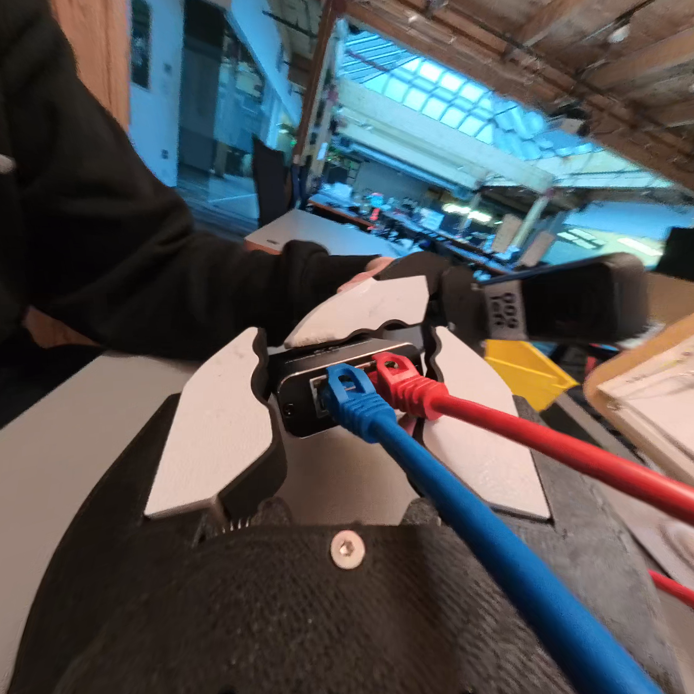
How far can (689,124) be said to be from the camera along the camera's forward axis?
13.746ft

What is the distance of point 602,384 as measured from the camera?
1.186ft

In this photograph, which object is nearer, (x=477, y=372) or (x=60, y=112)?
(x=477, y=372)

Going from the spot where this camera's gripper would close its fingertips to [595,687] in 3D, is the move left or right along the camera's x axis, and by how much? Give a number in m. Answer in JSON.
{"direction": "right", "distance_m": 0.031}

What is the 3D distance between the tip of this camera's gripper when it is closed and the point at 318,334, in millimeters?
20

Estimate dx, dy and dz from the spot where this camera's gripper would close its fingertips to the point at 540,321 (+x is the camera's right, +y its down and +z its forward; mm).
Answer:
(115, -7, 29)

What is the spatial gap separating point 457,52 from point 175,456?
591.7 centimetres

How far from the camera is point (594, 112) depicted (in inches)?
167.56

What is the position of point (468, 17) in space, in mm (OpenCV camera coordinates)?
(1480, -4002, 3533)

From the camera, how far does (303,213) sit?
1.656 m

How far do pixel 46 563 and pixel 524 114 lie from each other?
696.5 centimetres

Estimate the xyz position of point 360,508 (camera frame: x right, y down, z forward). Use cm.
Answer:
(1.1, 13.0, 23.5)

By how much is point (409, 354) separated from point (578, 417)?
59.1 centimetres

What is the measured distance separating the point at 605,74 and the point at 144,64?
5.783m

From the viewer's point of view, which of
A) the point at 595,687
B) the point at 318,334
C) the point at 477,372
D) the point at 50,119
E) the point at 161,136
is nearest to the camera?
the point at 595,687

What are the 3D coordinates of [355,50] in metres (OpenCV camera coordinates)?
(0.140, -4.696, 4.616)

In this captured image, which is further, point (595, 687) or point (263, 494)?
point (263, 494)

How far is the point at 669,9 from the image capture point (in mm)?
2846

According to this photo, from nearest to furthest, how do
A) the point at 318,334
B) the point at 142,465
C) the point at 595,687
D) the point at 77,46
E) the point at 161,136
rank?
the point at 595,687
the point at 142,465
the point at 318,334
the point at 77,46
the point at 161,136

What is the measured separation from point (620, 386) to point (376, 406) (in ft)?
1.351

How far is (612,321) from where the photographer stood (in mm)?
140

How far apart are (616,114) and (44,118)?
6669mm

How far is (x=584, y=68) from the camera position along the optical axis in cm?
392.8

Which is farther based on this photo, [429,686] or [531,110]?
[531,110]

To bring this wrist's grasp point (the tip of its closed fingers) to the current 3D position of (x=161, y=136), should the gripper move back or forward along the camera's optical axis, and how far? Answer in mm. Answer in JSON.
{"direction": "forward", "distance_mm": 3981}

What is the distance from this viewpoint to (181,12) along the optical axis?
3.812 m

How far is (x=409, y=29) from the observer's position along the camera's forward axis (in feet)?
12.715
